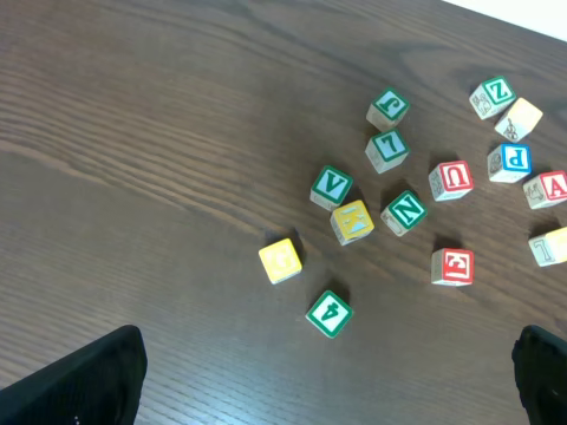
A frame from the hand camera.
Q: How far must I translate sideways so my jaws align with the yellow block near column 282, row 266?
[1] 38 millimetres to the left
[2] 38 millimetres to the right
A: 1
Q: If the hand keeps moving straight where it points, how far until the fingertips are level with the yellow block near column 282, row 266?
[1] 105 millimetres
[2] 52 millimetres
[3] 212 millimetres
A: 3
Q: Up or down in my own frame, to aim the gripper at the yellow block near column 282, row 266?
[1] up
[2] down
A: 2
